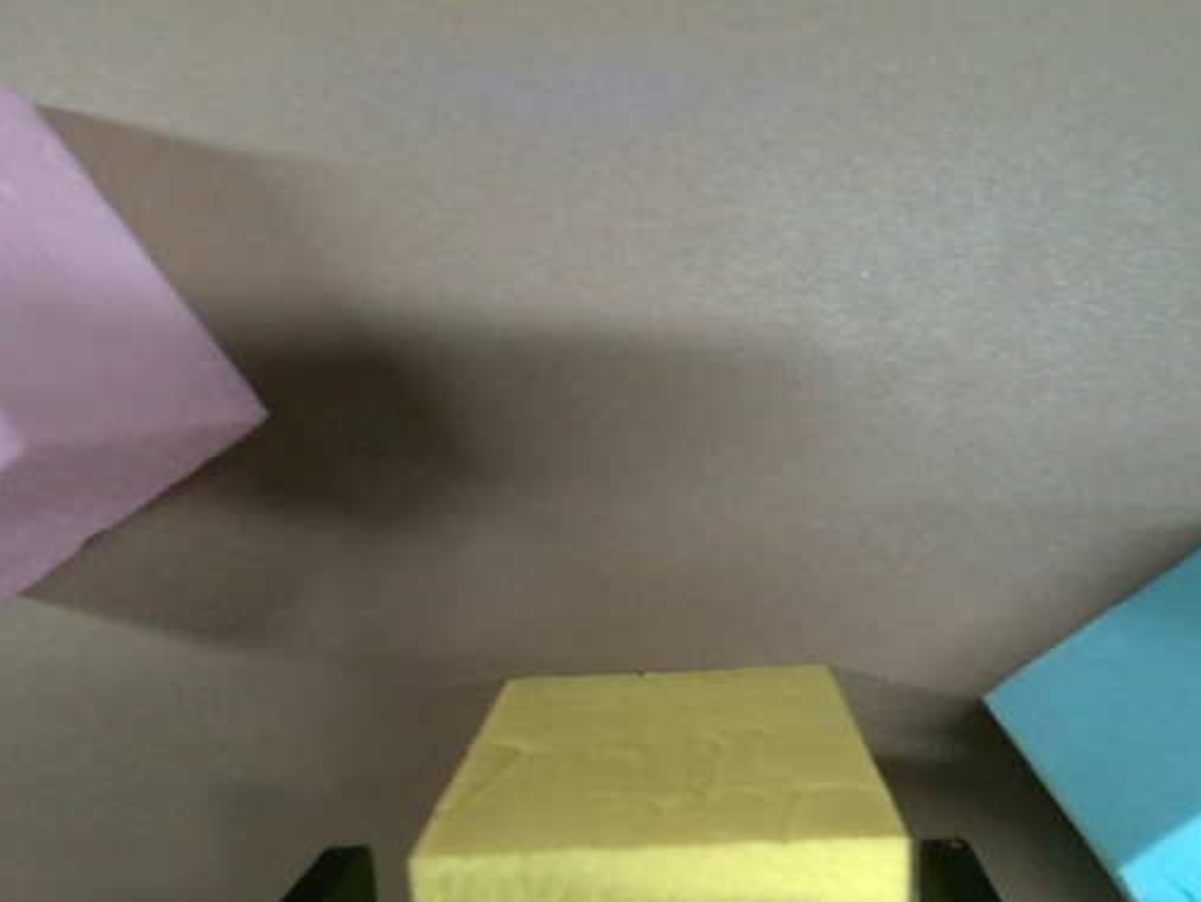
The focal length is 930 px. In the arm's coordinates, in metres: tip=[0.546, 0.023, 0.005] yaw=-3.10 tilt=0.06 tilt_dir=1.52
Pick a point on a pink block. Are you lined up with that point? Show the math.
Pink block: pixel (87, 388)
Going straight down, the gripper lands at: (650, 855)
Gap right in the picture ~ -0.070 m
Gap up in the picture ~ 0.084 m
Picture right, in the arm's axes = (cos(yaw), sin(yaw)) = (cos(-3.10), sin(-3.10)) = (-0.999, -0.042)
Picture up, in the arm's axes = (-sin(yaw), cos(yaw)) = (0.042, -0.999)
Move = gap right * picture right + gap up * picture up = -0.070 * (-0.999, -0.042) + 0.084 * (0.042, -0.999) = (0.073, -0.081) m
New position = tip + move = (0.546, 0.023) + (0.073, -0.081) = (0.619, -0.058) m
Length of the move = sqrt(0.073**2 + (-0.081)**2) = 0.109 m
Lined up (within 0.02 m)? 0.109 >= 0.02, so no
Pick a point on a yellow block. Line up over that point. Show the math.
Yellow block: pixel (661, 862)
Going straight down, the gripper lands at: (650, 855)
Gap right in the picture ~ 0.005 m
Gap up in the picture ~ 0.029 m
Picture right, in the arm's axes = (cos(yaw), sin(yaw)) = (cos(-3.10), sin(-3.10)) = (-0.999, -0.042)
Picture up, in the arm's axes = (-sin(yaw), cos(yaw)) = (0.042, -0.999)
Move = gap right * picture right + gap up * picture up = 0.005 * (-0.999, -0.042) + 0.029 * (0.042, -0.999) = (-0.004, -0.029) m
New position = tip + move = (0.546, 0.023) + (-0.004, -0.029) = (0.542, -0.006) m
Length of the move = sqrt((-0.004)**2 + (-0.029)**2) = 0.029 m
Lined up already (within 0.02 m)? 0.029 >= 0.02, so no
